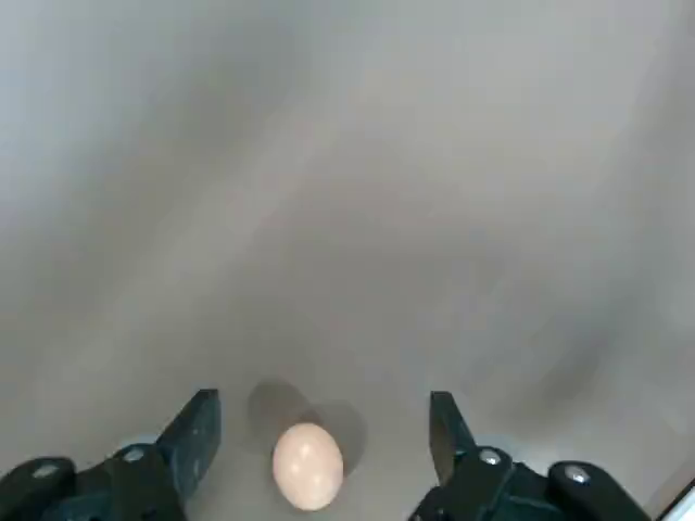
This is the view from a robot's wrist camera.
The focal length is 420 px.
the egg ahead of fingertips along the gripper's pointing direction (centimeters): 8.2
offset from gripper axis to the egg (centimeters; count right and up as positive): (-1.8, -7.4)
